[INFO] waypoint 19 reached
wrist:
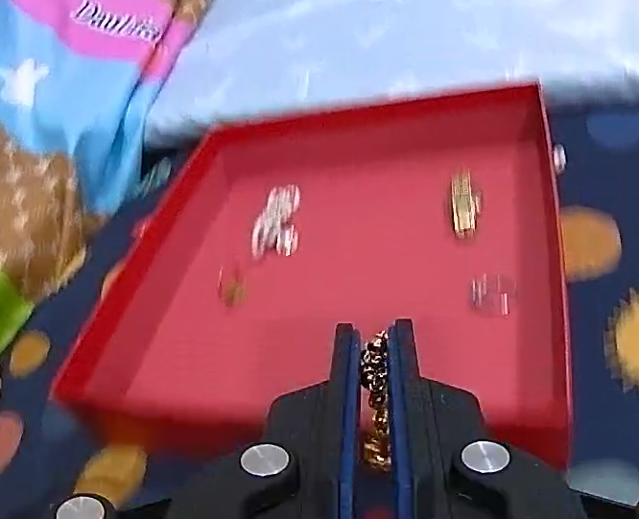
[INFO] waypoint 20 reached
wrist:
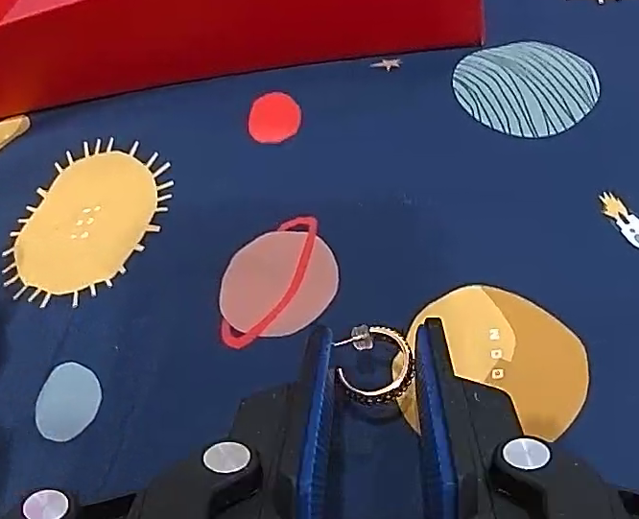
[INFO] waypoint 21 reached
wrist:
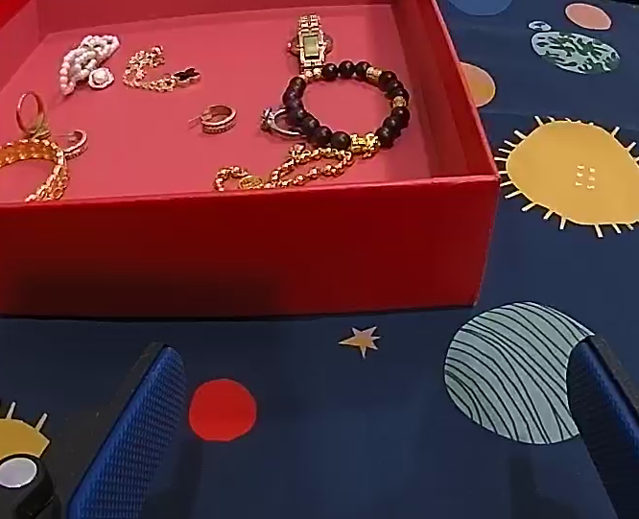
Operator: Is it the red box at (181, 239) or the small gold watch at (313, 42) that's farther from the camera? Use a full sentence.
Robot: Checking the red box at (181, 239) against the small gold watch at (313, 42), the farther from the camera turns out to be the small gold watch.
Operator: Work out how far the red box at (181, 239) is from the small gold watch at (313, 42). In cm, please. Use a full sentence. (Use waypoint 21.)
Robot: The red box at (181, 239) and the small gold watch at (313, 42) sit about 16.7 cm from each other.
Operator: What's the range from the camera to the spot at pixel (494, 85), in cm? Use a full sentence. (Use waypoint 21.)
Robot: From the lens, the spot at pixel (494, 85) is about 26.9 cm away.
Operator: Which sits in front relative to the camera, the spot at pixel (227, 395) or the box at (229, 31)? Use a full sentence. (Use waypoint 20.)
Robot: The nearer to the camera, of the spot at pixel (227, 395) and the box at (229, 31), is the spot at pixel (227, 395).
